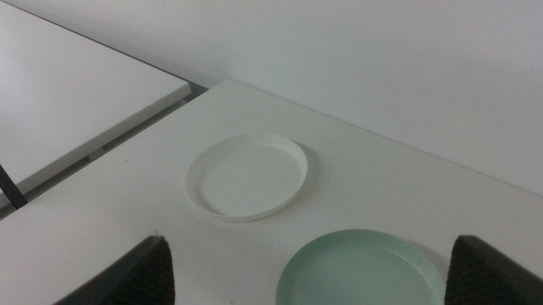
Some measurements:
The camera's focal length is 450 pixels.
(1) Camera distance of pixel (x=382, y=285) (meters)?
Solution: 0.529 m.
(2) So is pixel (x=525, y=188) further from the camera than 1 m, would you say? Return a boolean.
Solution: False
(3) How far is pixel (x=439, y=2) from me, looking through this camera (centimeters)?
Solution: 54.7 cm.
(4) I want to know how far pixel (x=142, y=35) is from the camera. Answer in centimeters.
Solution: 106.8 cm.
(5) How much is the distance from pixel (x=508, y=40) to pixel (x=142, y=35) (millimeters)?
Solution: 807 mm.
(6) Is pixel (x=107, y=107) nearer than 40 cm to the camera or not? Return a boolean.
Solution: False
